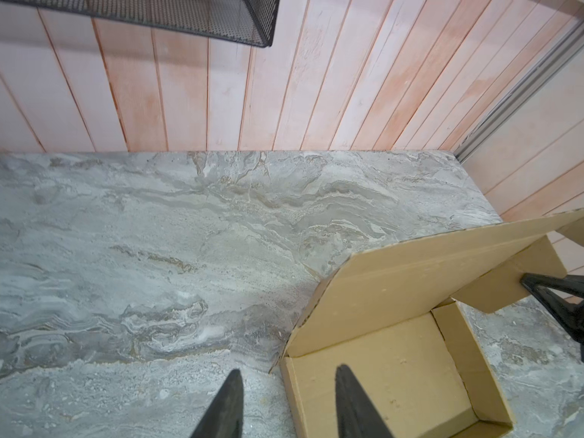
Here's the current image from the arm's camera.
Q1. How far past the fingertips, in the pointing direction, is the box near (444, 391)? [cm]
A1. 18.2

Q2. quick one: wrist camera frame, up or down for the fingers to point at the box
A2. down

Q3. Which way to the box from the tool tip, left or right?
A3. right

